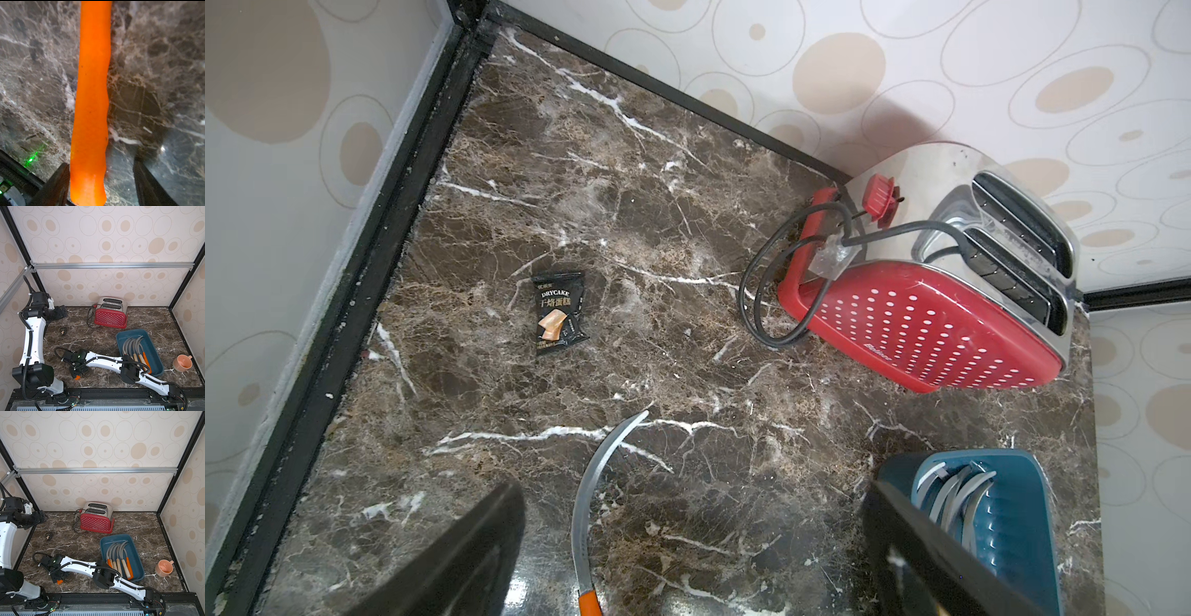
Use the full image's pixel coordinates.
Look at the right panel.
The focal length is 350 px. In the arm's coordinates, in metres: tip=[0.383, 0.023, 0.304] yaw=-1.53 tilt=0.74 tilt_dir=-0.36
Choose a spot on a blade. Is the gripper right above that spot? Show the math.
Blade: pixel (581, 511)
Spot straight below the gripper: (603, 414)
Offset right in the picture ≈ -0.017 m
Offset up in the picture ≈ -0.086 m
Picture right, in the arm's axes = (cos(yaw), sin(yaw)) = (cos(-1.53), sin(-1.53)) = (0.041, -0.999)
Picture up, in the arm's axes = (-sin(yaw), cos(yaw)) = (0.999, 0.041)
Move = offset right × picture right + offset up × picture up = -0.017 × (0.041, -0.999) + (-0.086) × (0.999, 0.041) = (-0.087, 0.013) m
Goal = tip + move = (0.383, 0.023) + (-0.087, 0.013) = (0.296, 0.036) m
Length of the move = √((-0.087)² + 0.013²) = 0.088 m
Lined up (within 0.02 m)? 0.088 ≥ 0.02, so no
